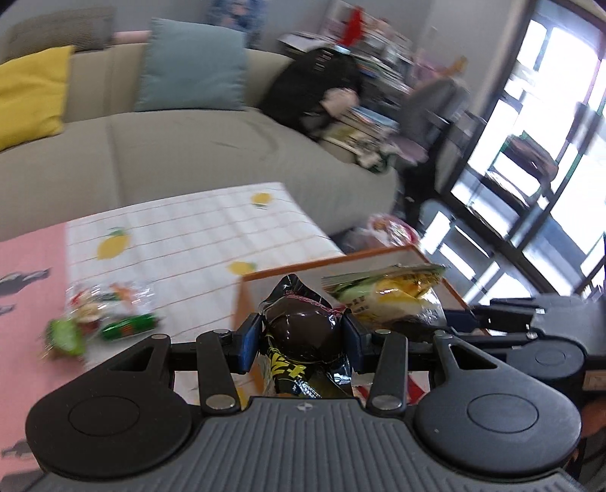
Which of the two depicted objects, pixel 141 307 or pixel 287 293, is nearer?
pixel 287 293

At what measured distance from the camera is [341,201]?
3.078 feet

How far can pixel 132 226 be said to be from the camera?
43.6cm

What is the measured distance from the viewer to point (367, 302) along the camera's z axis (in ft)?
0.57

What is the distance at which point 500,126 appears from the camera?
5.247ft

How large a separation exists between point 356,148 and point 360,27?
0.99 m

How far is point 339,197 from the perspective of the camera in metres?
0.92

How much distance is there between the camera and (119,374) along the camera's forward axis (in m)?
0.06

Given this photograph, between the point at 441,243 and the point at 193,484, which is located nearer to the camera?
the point at 193,484

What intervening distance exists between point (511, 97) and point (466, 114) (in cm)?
108.4

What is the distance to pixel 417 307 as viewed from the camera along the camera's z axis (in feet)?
0.56

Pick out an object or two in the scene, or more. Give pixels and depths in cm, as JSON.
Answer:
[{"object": "dark brown snack packet", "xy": [299, 329], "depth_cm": 12.6}, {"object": "orange-rimmed box", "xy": [303, 267], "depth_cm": 31.9}, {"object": "lemon-print tablecloth", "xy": [189, 235], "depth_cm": 46.1}]

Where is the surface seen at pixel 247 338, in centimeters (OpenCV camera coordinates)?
(-2.3, 3.3, 10.7)

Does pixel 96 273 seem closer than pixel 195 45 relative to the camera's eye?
Yes

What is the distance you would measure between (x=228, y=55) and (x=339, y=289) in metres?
1.15

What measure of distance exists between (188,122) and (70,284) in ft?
2.24

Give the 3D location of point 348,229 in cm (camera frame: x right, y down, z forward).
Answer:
(16.3, -9.1, 104.7)

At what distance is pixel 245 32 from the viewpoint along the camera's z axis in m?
1.02
